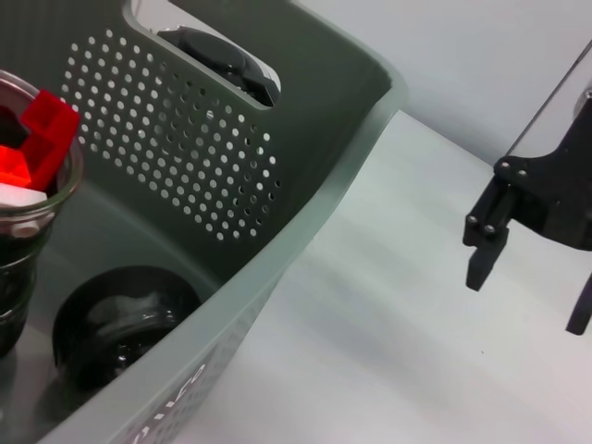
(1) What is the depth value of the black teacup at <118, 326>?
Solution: ~25.5 centimeters
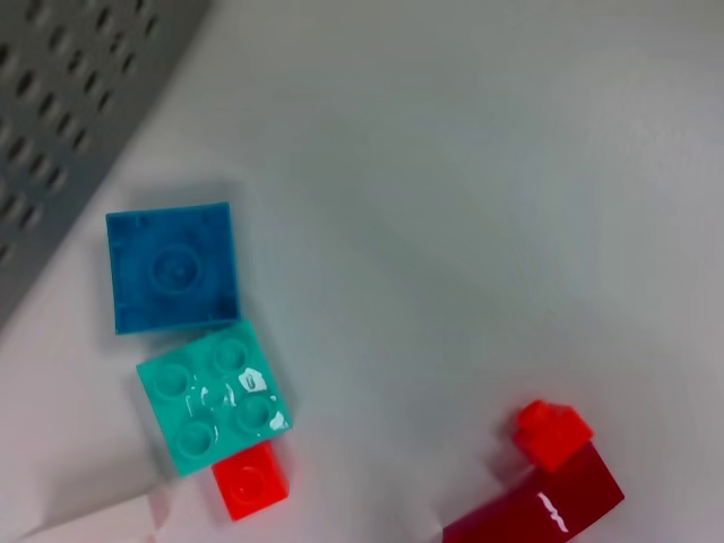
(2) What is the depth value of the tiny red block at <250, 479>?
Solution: ~17.7 centimeters
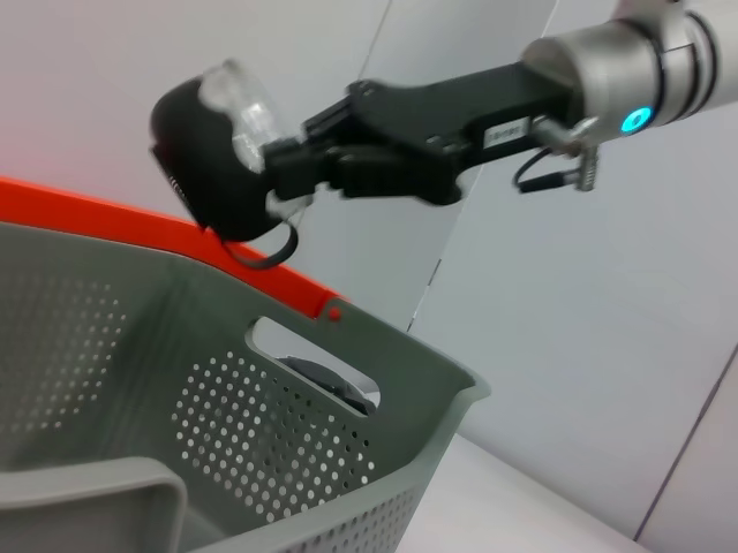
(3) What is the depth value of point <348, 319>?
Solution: ~46.9 centimeters
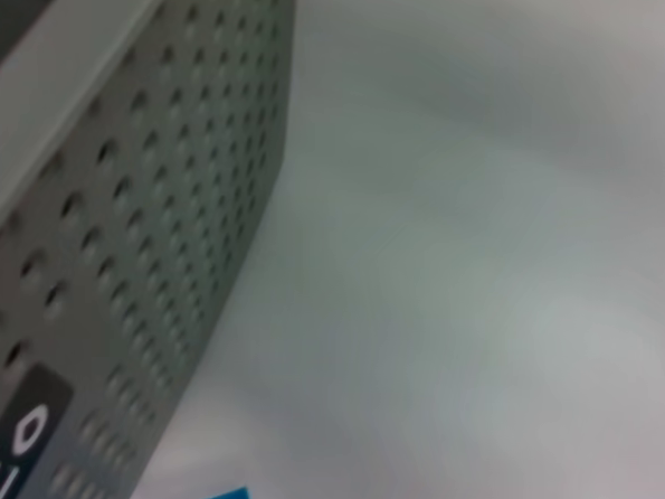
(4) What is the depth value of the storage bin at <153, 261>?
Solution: ~13.7 centimeters
